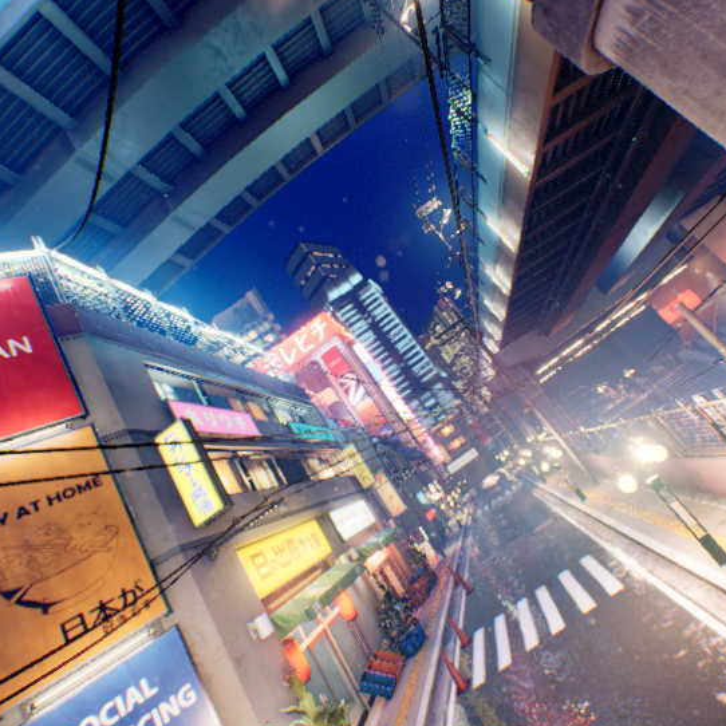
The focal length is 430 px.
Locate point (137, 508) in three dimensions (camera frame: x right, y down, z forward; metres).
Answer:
(-4.83, 3.11, 9.43)

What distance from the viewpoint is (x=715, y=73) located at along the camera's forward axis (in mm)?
5335

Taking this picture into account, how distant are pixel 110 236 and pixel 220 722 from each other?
79.3 feet

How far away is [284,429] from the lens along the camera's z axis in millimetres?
19168

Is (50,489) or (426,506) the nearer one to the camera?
(50,489)

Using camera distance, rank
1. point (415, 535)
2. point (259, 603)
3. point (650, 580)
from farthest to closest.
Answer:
point (415, 535) > point (259, 603) > point (650, 580)

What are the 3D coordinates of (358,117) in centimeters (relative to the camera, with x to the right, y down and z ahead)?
(-26, -1595, 2744)

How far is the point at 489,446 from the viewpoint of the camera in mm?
79075

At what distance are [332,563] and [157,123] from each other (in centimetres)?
1991

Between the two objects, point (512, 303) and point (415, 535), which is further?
point (415, 535)

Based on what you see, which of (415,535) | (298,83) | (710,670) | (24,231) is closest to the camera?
(710,670)

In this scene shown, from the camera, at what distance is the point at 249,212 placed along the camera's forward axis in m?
28.5

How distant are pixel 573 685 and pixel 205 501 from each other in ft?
26.7

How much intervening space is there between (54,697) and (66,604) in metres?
1.34

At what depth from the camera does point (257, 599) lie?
10.4m

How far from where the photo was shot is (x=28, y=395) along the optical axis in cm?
966

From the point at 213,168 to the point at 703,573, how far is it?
25.3m

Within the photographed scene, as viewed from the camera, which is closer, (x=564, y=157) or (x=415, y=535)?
(x=564, y=157)

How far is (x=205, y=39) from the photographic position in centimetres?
1745

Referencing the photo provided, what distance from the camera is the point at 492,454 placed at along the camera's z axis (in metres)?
78.2

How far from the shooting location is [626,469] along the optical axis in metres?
14.9

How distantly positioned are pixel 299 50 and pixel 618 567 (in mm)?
25402

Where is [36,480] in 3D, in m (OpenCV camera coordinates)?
(-3.28, 1.18, 4.45)
